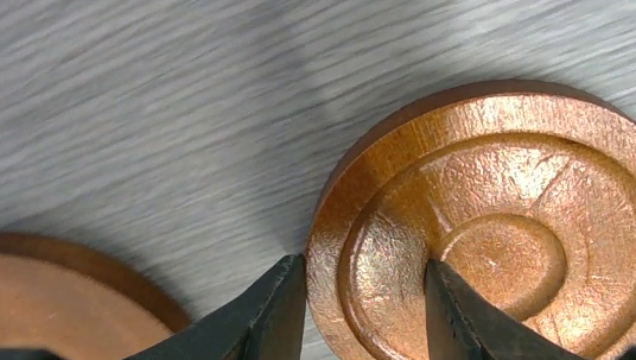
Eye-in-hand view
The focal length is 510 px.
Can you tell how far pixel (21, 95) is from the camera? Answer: ~0.141 meters.
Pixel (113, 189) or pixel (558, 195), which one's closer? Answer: Pixel (558, 195).
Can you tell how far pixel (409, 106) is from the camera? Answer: ~0.128 meters.
